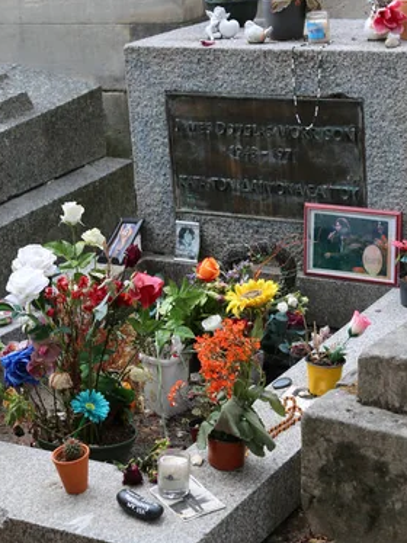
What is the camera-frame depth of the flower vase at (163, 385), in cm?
493.0
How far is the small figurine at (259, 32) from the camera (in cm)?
576.2
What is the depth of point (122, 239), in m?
6.207
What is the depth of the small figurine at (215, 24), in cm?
606.8
